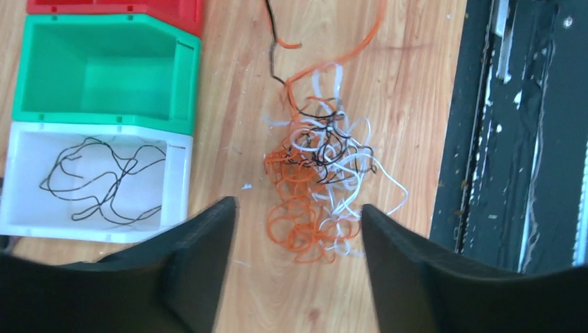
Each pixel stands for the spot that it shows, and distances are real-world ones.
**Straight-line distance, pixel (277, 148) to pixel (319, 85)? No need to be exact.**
10 cm

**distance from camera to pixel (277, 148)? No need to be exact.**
37 cm

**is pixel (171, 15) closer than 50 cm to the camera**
Yep

